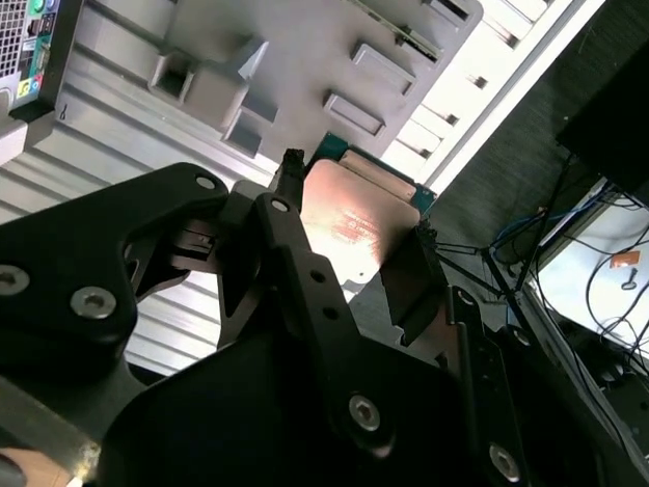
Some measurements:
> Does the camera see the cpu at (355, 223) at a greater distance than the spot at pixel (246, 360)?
Yep.
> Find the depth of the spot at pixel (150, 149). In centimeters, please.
The depth is 40.1 centimeters.
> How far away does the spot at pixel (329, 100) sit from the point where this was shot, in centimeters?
Depth: 35.6 centimeters.
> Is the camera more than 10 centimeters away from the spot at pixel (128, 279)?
Nope.
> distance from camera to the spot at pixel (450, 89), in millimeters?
I'd estimate 370 millimeters.
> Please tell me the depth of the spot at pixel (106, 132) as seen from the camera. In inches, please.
Roughly 15.4 inches.
